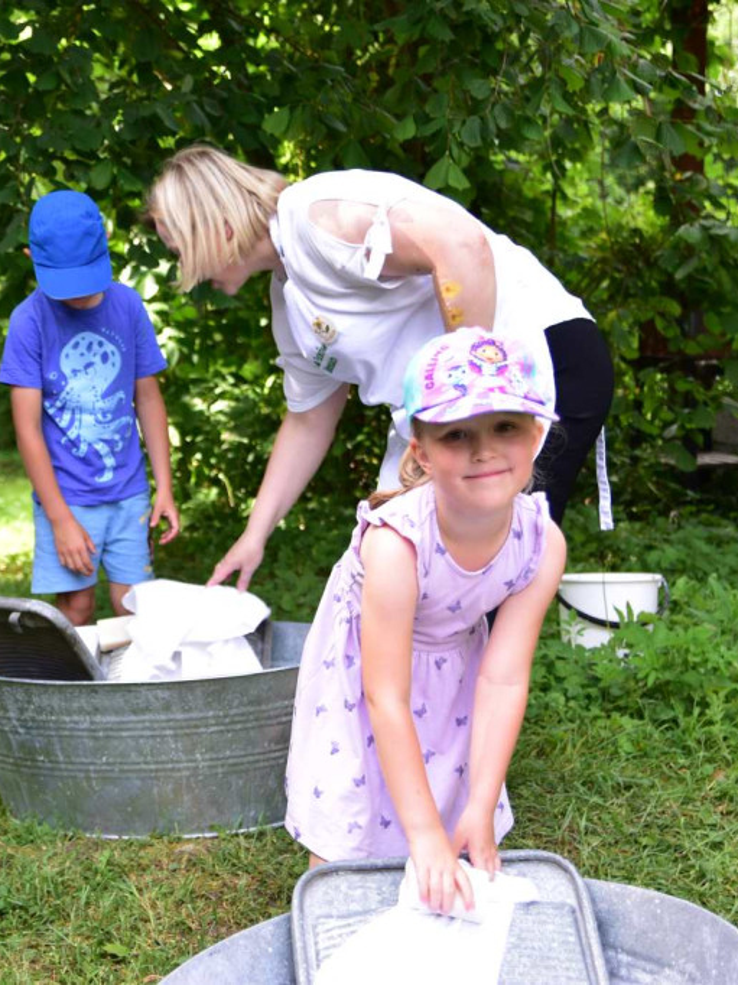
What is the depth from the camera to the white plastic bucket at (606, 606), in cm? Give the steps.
Edges: (557, 598), (669, 598)
Actual size parallel to the image plane ~ 35.4 cm
Size in pixels = 669 - 557 = 112 px
Focal length ~ 1390 px
Distance from the camera = focal length * actual size / size in pixels = 1390 * 35.4 / 112 = 439.3 cm
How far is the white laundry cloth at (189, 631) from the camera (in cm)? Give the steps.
Edges: (127, 609), (269, 609)
Actual size parallel to the image plane ~ 34.2 cm
Size in pixels = 269 - 127 = 142 px
Distance from the camera = focal length * actual size / size in pixels = 1390 * 34.2 / 142 = 334.8 cm
